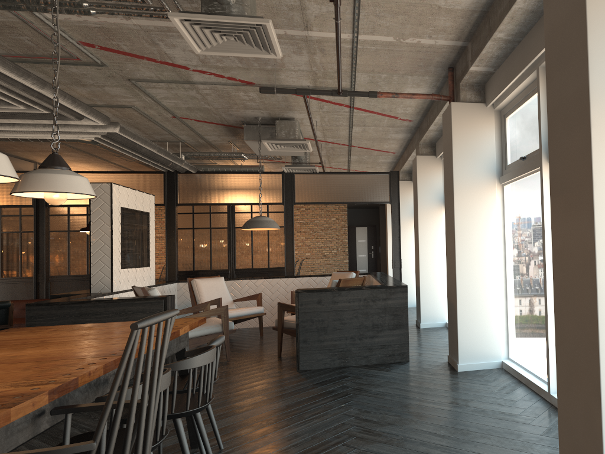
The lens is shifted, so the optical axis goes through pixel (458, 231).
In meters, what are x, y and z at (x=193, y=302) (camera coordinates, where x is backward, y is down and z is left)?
(-7.06, 1.01, 3.80)

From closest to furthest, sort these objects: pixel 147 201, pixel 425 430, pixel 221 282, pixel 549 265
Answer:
pixel 425 430, pixel 549 265, pixel 147 201, pixel 221 282

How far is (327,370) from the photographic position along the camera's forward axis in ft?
16.5

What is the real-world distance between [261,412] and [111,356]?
1843mm

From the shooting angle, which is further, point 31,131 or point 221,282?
point 221,282

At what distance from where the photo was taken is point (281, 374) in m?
4.93

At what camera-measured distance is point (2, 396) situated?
1.54m

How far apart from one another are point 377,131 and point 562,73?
5.72 meters

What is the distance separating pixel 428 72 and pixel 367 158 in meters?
5.04

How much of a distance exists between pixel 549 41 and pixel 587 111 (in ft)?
1.99

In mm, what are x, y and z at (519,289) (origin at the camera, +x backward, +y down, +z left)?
(-4666, 545, -583)

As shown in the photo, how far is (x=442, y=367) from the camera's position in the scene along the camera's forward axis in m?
4.99

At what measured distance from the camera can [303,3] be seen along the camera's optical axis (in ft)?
12.2

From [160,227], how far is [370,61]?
35.2 feet

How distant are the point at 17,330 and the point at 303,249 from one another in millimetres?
10774

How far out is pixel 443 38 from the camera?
4.42 meters

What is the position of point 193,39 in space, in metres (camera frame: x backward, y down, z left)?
(-3.44, -1.34, 1.86)

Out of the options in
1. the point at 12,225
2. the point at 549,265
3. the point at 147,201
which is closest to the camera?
the point at 549,265

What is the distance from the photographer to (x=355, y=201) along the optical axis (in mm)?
9389

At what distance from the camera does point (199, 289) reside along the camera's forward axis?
7106 mm

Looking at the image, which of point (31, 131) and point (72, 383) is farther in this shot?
point (31, 131)

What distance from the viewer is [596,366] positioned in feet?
7.07

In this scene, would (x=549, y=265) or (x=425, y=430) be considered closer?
(x=425, y=430)
